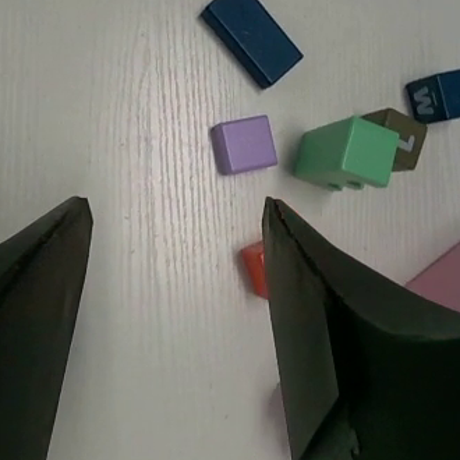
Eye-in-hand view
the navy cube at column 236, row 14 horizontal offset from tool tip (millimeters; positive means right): 27
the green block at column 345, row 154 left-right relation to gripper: right
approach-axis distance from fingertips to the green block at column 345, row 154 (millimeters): 93
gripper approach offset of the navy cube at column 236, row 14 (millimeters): 182
